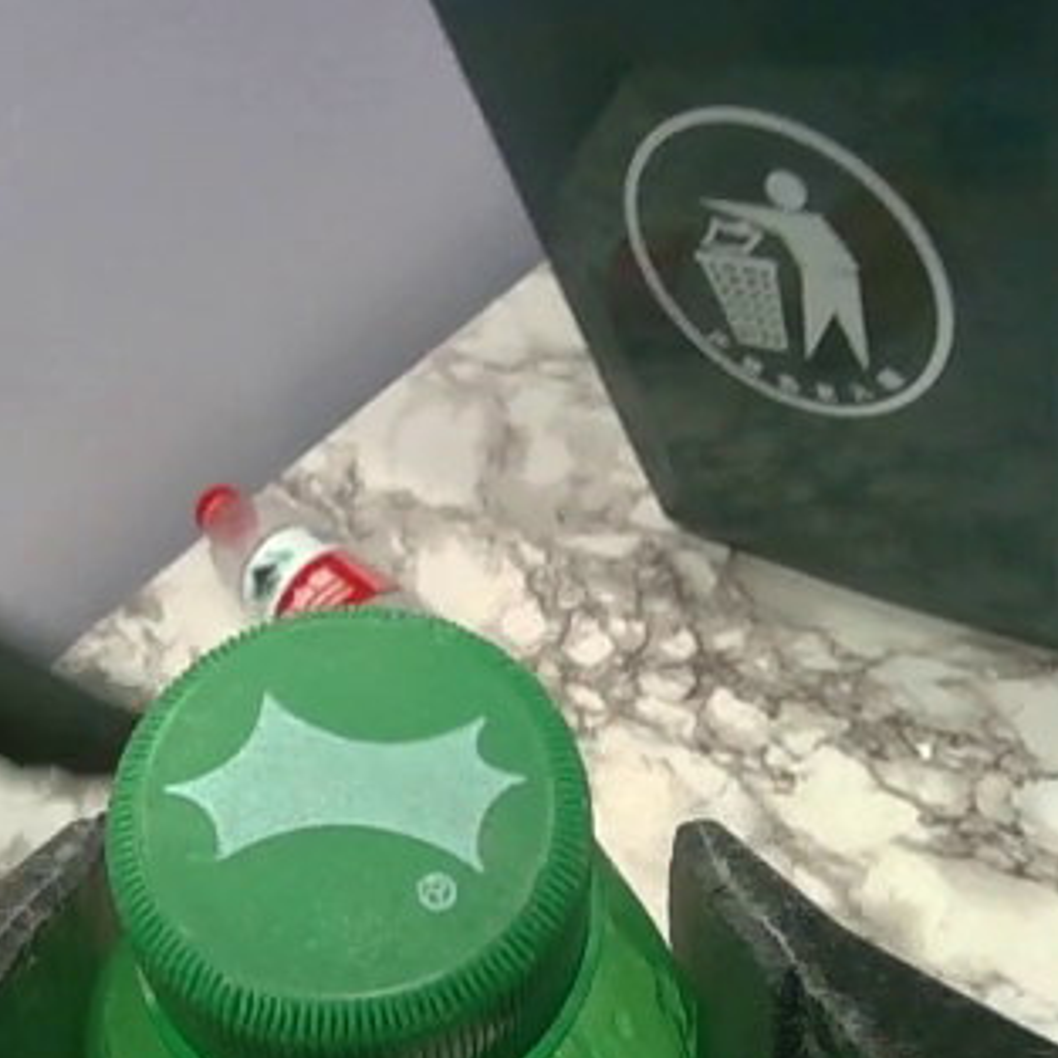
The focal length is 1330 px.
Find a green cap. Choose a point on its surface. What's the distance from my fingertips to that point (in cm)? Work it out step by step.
Where the fingertips would meet: at (414, 856), depth ≈ 14.9 cm
Green cap: at (356, 799), depth ≈ 11.0 cm
Ahead = object depth − fingertip depth = 11.0 − 14.9 = -3.9 cm
Right of the fingertips ≈ -0.3 cm
Down from the fingertips ≈ -1.0 cm
Total distance = √(ahead² + right² + down²) = √((-3.9)² + (-0.3)² + (-1.0)²) = 4.0 cm
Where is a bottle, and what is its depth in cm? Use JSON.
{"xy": [393, 1029], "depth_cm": 10.1}
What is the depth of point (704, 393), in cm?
55.3
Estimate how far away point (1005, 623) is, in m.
0.555
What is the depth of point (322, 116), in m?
0.810
